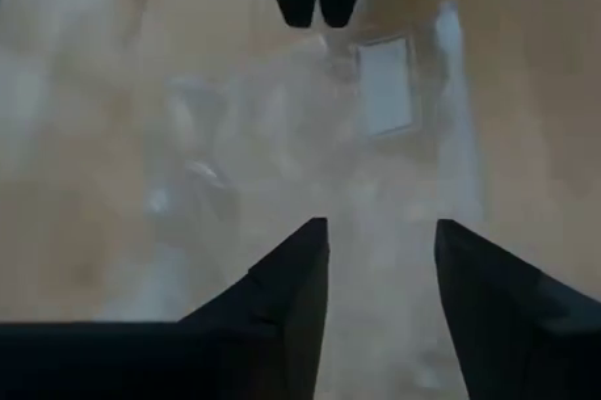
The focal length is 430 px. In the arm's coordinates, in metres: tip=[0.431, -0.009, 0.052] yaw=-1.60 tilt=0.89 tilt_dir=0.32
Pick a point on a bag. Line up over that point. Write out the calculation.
Bag: pixel (305, 137)
Spot straight below the gripper: (423, 277)
Gap right in the picture ≈ -0.048 m
Gap up in the picture ≈ 0.068 m
Picture right, in the arm's axes = (cos(yaw), sin(yaw)) = (cos(-1.60), sin(-1.60)) = (-0.029, -1.000)
Picture up, in the arm's axes = (-sin(yaw), cos(yaw)) = (1.000, -0.029)
Move = gap right · picture right + gap up · picture up = -0.048 · (-0.029, -1.000) + 0.068 · (1.000, -0.029) = (0.069, 0.046) m
Goal = tip + move = (0.431, -0.009) + (0.069, 0.046) = (0.500, 0.037) m
Distance to move = √(0.069² + 0.046²) = 0.083 m
Lined up before the move (within 0.02 m)? 0.083 ≥ 0.02, so no
